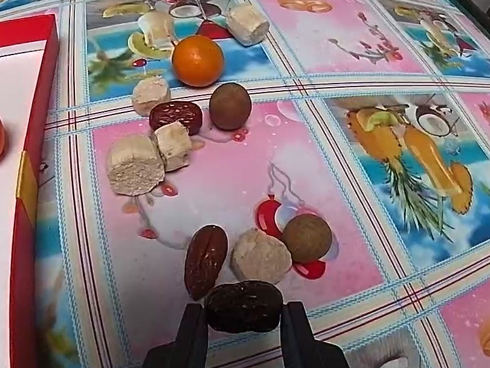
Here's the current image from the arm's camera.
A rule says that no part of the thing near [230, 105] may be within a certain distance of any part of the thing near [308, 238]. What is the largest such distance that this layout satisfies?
approx. 6 cm
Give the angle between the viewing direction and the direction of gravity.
approx. 35°
